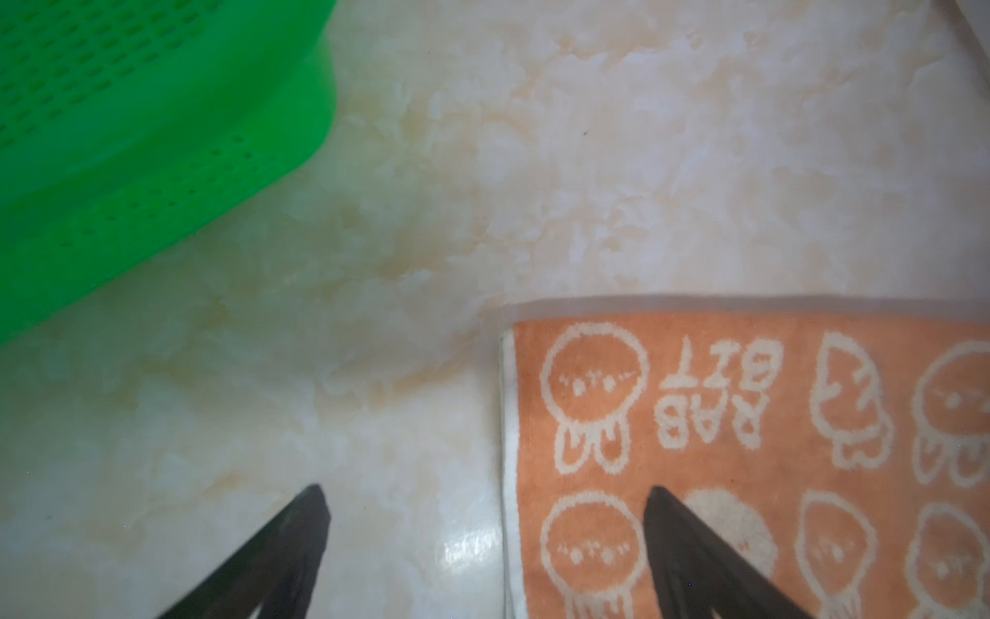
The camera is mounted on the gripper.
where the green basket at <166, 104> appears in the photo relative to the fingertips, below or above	Above
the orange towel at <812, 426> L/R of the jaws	Right
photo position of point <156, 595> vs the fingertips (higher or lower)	Lower
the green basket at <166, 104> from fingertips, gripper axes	Left 2 inches, then up 4 inches, then forward 1 inch
